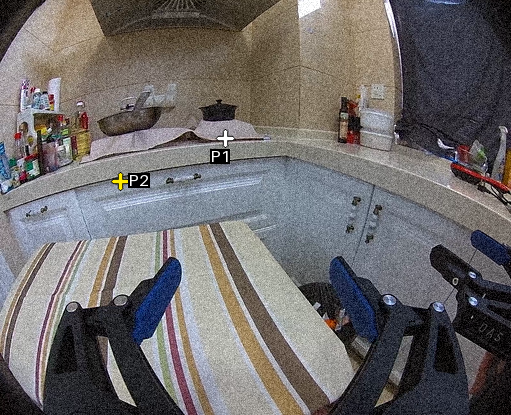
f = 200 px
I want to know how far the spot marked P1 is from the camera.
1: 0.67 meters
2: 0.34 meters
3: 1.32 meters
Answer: 1
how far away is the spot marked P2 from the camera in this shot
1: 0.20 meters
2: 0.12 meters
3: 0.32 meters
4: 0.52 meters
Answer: 4
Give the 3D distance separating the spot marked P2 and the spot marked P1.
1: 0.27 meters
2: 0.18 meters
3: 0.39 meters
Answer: 3
